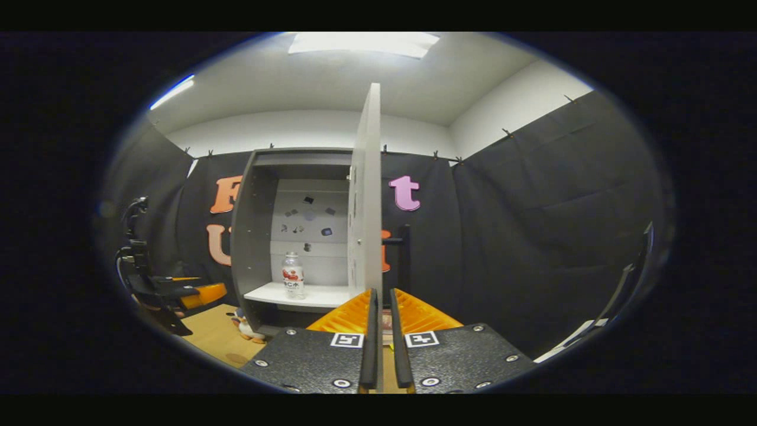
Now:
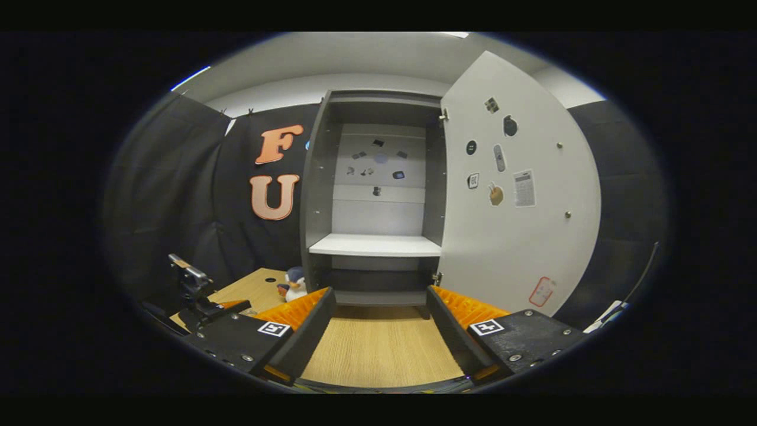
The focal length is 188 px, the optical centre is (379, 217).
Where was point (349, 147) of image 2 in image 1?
[283, 204]
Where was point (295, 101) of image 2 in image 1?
[248, 145]
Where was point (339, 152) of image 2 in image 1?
[274, 210]
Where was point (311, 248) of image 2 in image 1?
[245, 295]
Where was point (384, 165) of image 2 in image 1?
[313, 223]
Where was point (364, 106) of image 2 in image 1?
[288, 168]
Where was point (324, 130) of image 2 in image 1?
[250, 194]
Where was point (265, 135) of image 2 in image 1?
[219, 182]
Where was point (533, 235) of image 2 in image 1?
hidden
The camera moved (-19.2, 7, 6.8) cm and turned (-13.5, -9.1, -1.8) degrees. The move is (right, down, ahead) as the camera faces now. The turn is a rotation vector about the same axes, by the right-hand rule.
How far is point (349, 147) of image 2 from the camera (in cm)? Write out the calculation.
Match in image 1: (283, 204)
Lens distortion: too large to triangulate
Estimated depth ≈ 80.7 cm
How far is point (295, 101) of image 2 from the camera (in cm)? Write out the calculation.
Match in image 1: (248, 145)
Lens distortion: too large to triangulate
Estimated depth ≈ 92.9 cm
